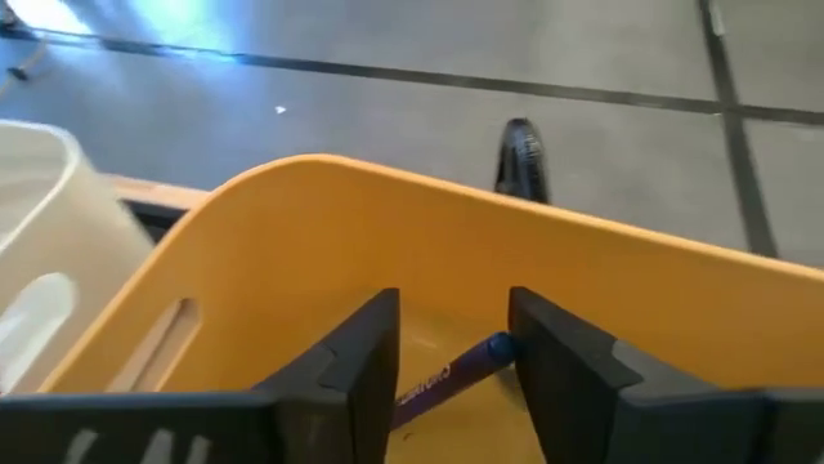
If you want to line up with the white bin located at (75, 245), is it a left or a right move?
left

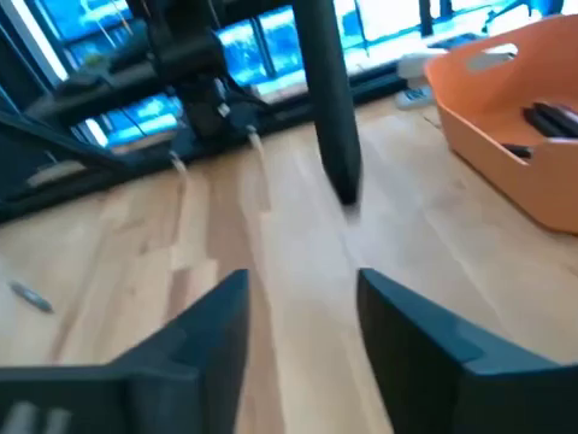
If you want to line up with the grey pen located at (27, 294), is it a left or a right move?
left

